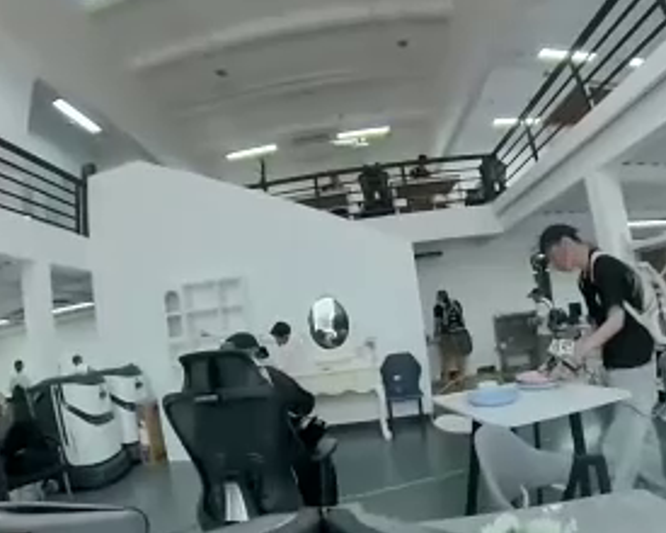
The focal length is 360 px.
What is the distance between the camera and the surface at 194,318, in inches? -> 153 inches.
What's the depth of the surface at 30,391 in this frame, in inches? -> 104 inches.
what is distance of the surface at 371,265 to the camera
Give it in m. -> 4.09 metres.
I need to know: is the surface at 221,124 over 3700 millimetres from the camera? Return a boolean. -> True
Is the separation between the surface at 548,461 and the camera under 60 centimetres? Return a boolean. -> False
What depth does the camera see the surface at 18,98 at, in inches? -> 140 inches.
